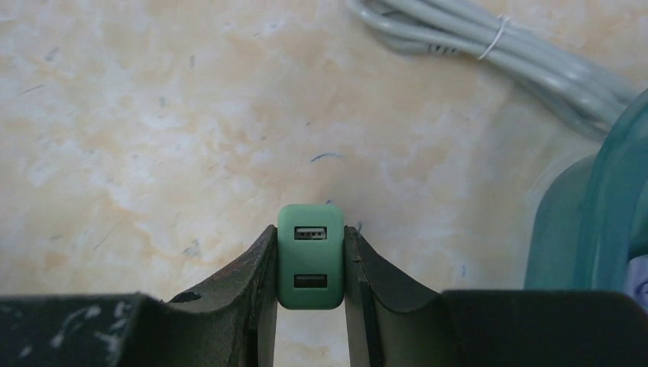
Determine whether the spot at x=521, y=125 is positioned farther from the camera than the spot at x=591, y=96.
Answer: yes
is the spot at x=191, y=192 further away than 40 cm from cam
Answer: no
What depth would a depth sensor at the camera report for the spot at x=520, y=148?
Answer: Estimated at 20.2 cm.
